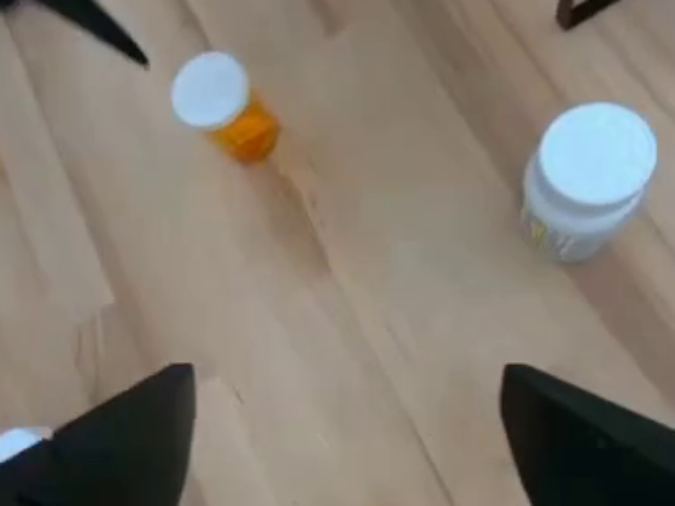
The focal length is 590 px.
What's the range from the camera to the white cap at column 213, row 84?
Approximately 32.3 centimetres.
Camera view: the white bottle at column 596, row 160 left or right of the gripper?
The answer is right.
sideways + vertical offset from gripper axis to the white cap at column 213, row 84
It's 5.8 centimetres to the left and 4.5 centimetres up.
